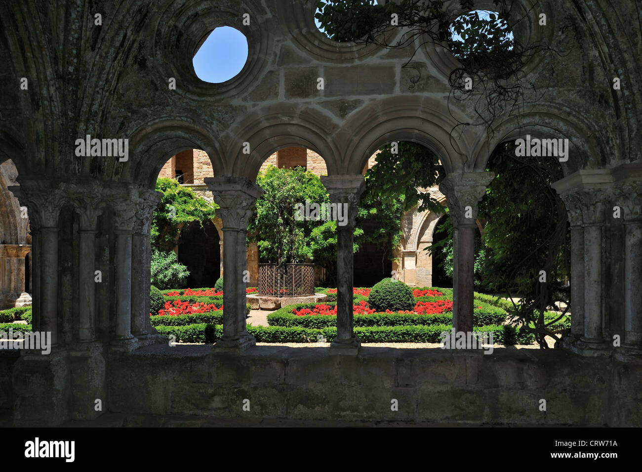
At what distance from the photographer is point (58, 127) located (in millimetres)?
4117

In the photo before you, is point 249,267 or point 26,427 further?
point 249,267

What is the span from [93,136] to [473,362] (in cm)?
409

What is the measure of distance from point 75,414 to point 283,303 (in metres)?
8.03

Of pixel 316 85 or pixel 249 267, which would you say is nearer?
pixel 316 85

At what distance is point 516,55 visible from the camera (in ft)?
12.6

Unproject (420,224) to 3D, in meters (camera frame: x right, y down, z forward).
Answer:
(3.68, -0.42, 16.33)

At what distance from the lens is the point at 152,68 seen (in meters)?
4.30

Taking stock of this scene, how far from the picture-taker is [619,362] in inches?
147

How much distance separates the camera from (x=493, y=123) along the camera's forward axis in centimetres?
398

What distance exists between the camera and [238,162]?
4.20 metres

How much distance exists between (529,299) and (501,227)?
3.03 ft

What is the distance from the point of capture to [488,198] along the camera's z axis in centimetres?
559

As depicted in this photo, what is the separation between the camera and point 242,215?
429 cm

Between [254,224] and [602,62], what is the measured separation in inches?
457

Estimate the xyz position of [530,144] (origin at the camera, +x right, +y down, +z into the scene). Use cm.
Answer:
(207, -91, 437)

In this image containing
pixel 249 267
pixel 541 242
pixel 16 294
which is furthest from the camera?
pixel 249 267

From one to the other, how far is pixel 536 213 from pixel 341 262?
2.51 meters

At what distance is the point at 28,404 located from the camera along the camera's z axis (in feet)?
13.0

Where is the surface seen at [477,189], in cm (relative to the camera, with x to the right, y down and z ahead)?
(141, -42, 399)

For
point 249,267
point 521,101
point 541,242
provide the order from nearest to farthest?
point 521,101 < point 541,242 < point 249,267

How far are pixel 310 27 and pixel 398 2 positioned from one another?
2.75ft

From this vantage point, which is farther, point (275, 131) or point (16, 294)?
point (16, 294)
